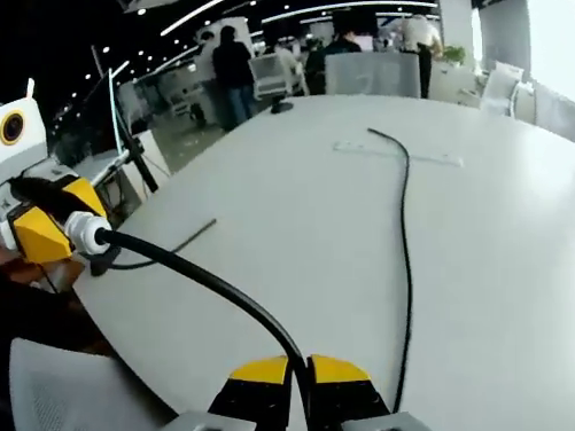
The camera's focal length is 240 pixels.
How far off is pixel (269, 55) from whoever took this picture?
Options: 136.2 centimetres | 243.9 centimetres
243.9 centimetres
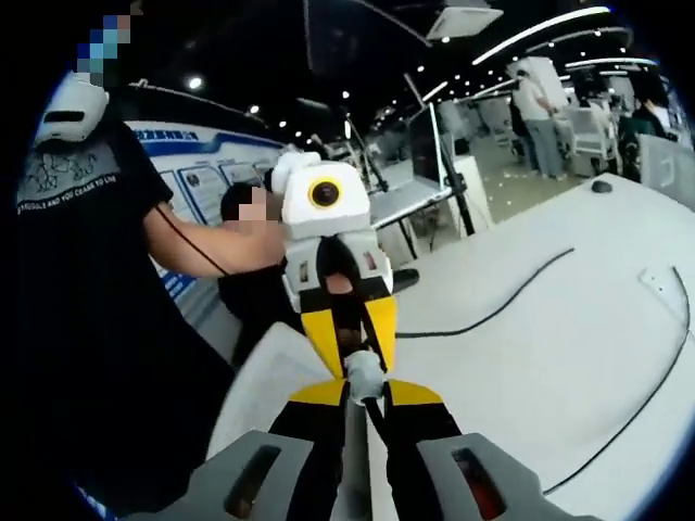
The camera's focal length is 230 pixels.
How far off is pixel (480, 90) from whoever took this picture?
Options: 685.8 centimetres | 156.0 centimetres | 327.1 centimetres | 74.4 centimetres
327.1 centimetres
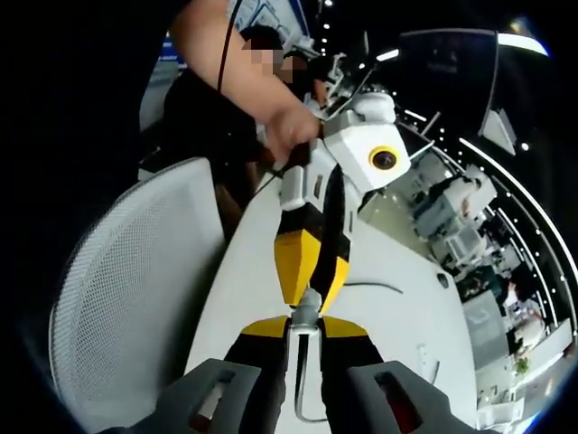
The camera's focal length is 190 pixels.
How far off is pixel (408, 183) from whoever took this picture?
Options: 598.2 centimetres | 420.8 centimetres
420.8 centimetres
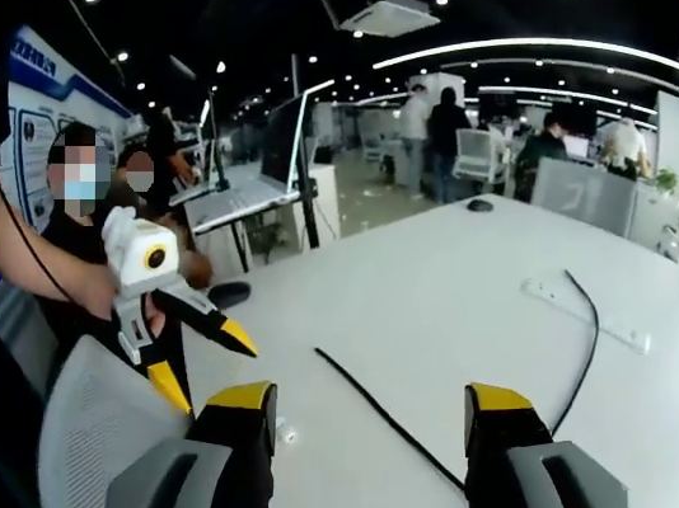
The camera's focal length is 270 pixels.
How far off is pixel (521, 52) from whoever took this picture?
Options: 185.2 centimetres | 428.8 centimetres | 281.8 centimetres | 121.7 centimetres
281.8 centimetres
